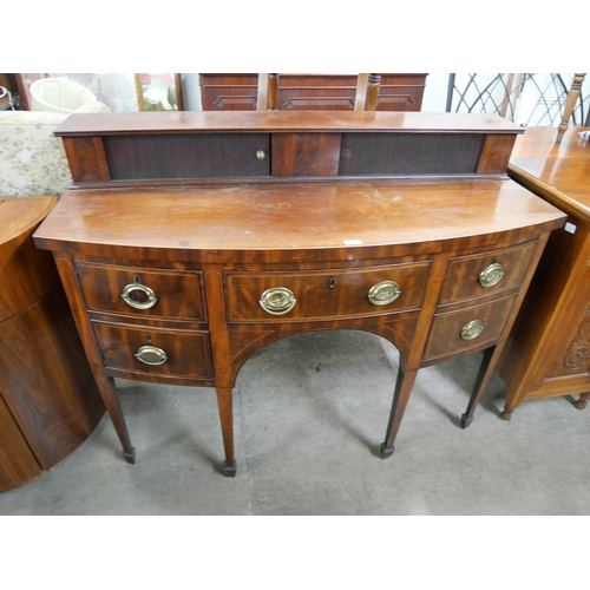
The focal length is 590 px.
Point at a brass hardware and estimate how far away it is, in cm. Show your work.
Location: (277, 300)
Endpoints: (260, 302), (296, 300)
Size in the image = √((296 − 260)² + (302 − 300)²) = 36 px
Real size ≈ 9.1 cm
Distance from the camera = focal length × real size / size in the image = 590 × 9.1 / 36 = 149.1 cm
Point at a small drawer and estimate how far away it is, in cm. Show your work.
Location: (325, 293)
Endpoints: (228, 300), (424, 286)
Size in the image = √((424 − 228)² + (300 − 286)²) = 196 px
Real size ≈ 48.9 cm
Distance from the camera = focal length × real size / size in the image = 590 × 48.9 / 196 = 147.2 cm
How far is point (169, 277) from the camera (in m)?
1.41
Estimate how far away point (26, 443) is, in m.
1.80
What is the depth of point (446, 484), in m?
1.93
